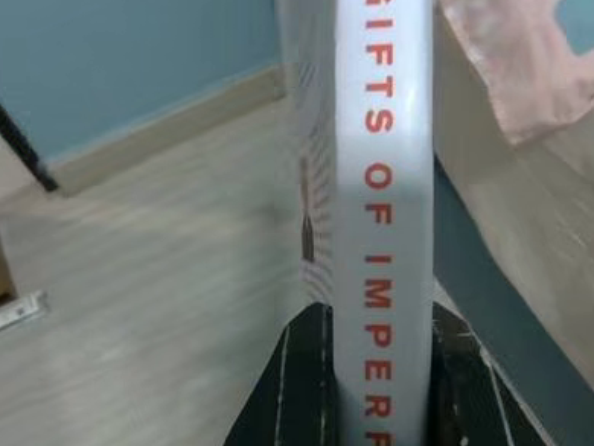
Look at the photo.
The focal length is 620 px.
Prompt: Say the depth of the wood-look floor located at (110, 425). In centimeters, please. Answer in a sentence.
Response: Seen from the camera, the wood-look floor located at (110, 425) lies at a depth of 80.1 centimeters.

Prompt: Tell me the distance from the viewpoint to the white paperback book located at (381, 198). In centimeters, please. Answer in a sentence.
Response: The distance between the lens and the white paperback book located at (381, 198) is 7.2 centimeters.

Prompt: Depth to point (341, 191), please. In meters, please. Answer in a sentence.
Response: From where the picture was taken, point (341, 191) is about 0.073 meters away.

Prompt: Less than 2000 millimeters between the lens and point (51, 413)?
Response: Yes

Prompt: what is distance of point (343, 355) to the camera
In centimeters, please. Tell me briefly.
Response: Point (343, 355) has a depth from the camera of 7.3 centimeters.

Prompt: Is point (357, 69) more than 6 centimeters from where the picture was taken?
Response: Yes

